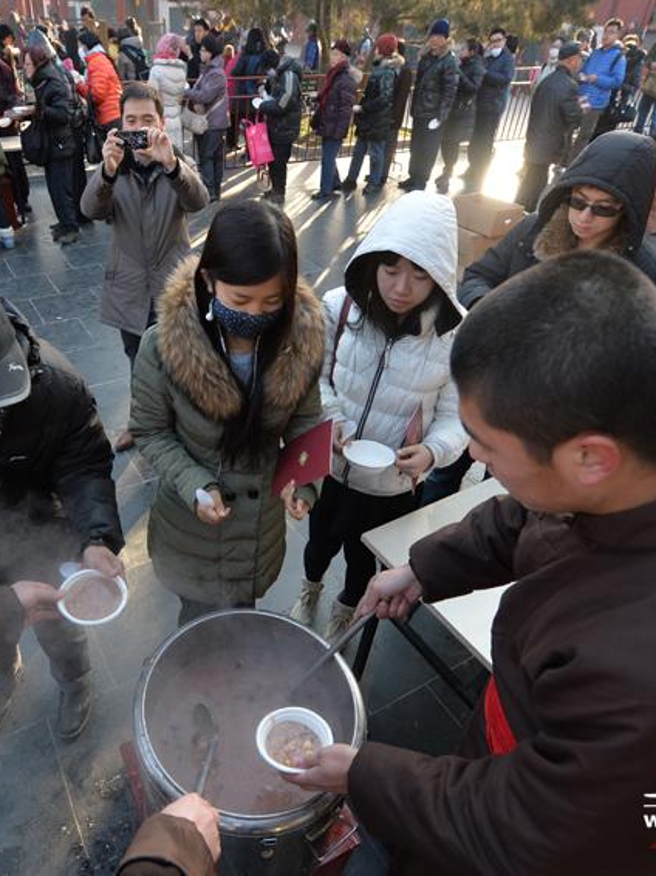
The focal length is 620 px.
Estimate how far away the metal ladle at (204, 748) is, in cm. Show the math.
Opposite edges: (202, 703), (203, 794)
Physical size ≈ 29.9 cm
Apparent size = √((203 − 202)² + (794 − 703)²) = 91 px
Distance from the camera = focal length × physical size ÷ apparent size = 620 × 29.9 ÷ 91 = 203.7 cm
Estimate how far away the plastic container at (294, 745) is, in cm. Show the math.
Opposite edges: (254, 740), (334, 740)
Physical size ≈ 23.6 cm
Apparent size = 334 − 254 = 80 px
Distance from the camera = focal length × physical size ÷ apparent size = 620 × 23.6 ÷ 80 = 182.9 cm
